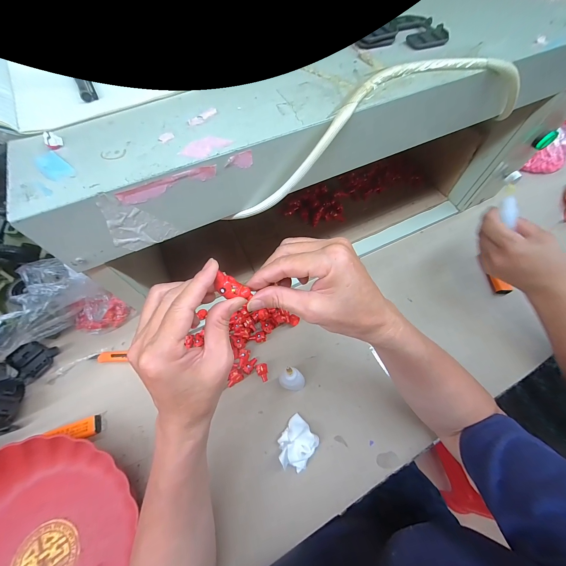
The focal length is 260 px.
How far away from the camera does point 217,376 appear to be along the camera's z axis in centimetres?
19.1

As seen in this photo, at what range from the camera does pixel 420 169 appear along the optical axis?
19.94 inches

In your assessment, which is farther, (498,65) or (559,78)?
(559,78)

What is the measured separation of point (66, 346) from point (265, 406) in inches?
12.74

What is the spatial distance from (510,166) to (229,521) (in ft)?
2.25

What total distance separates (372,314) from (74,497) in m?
0.42

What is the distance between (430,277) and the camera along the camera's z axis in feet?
1.54

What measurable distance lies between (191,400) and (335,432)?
238mm

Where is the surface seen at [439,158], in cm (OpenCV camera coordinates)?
(28.7, -22.8, 46.8)

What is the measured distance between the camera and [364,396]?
354 mm

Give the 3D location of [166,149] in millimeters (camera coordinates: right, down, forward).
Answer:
(-86, -99, 189)

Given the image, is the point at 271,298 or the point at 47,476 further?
the point at 47,476

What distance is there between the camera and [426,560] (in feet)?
0.69

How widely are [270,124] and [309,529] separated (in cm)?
42.7

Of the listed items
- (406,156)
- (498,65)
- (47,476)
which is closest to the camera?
(498,65)

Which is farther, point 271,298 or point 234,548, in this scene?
point 234,548

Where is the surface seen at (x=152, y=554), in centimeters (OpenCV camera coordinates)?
(-10.6, 21.9, 20.6)

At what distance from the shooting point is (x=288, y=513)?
1.005 ft

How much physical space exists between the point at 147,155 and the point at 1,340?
34.6 centimetres

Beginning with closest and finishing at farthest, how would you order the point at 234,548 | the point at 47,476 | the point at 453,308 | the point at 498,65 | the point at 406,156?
the point at 498,65
the point at 234,548
the point at 47,476
the point at 453,308
the point at 406,156

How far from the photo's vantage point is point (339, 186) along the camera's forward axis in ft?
1.71

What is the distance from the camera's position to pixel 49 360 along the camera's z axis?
388 mm

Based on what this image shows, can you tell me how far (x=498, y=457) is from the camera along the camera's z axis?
22.8 centimetres
